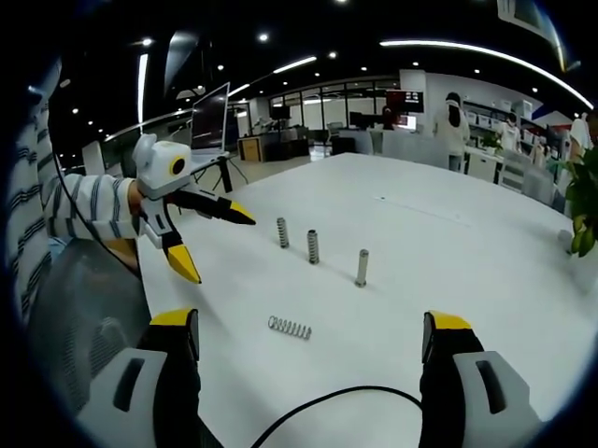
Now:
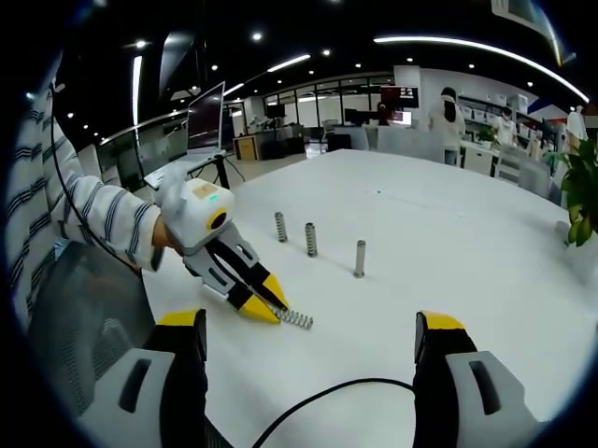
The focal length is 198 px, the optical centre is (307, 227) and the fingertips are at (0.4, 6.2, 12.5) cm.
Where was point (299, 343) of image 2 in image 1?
[298, 351]
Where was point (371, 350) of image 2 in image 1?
[371, 359]
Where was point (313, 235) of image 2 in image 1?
[315, 242]
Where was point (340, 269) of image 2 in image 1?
[342, 277]
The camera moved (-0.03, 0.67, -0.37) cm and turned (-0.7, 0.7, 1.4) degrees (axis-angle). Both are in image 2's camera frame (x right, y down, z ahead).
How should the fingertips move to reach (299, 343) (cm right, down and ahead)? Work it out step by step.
In image 1: (298, 351)
Lens distortion: too large to triangulate
Depth ≈ 19.4 cm
Right of the camera ≈ -0.9 cm
Down from the camera ≈ 12.9 cm
Offset = (right, down, depth) − fingertips = (-0.9, 12.9, 19.4) − (0.4, 6.2, 12.5) = (-1.3, 6.7, 6.9) cm
Between the fingers? no
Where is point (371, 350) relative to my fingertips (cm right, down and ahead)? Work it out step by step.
In image 1: (371, 359)
Lens distortion: too large to triangulate
Depth ≈ 17.4 cm
Right of the camera ≈ 6.9 cm
Down from the camera ≈ 13.2 cm
Offset = (right, down, depth) − fingertips = (6.9, 13.2, 17.4) − (0.4, 6.2, 12.5) = (6.5, 7.0, 4.9) cm
Between the fingers? no
